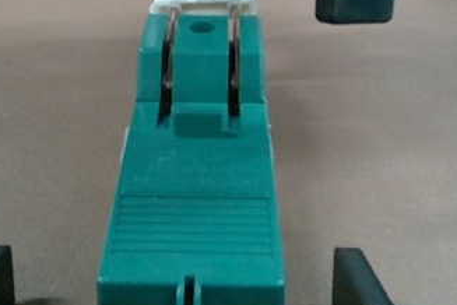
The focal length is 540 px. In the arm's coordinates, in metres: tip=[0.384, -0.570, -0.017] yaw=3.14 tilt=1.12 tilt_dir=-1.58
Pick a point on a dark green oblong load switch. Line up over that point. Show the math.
Dark green oblong load switch: at (193, 209)
Where the gripper would land: (174, 279)
Error right in the image ~ 0.007 m
Error up in the image ~ -0.008 m (measured parallel to the ground, though from here the point appears above the landing spot)
Image right, in the arm's axes = (cos(yaw), sin(yaw)) = (cos(3.14), sin(3.14)) = (-1.000, 0.002)
Image up, in the arm's axes = (-sin(yaw), cos(yaw)) = (-0.002, -1.000)
Move = error right * image right + error up * image up = 0.007 * (-1.000, 0.002) + (-0.008) * (-0.002, -1.000) = (-0.007, 0.008) m
Target = tip + move = (0.384, -0.570) + (-0.007, 0.008) = (0.377, -0.562) m
Length of the move = sqrt((-0.007)**2 + 0.008**2) = 0.011 m
Lined up before the move (within 0.02 m)? 0.011 < 0.02, so yes
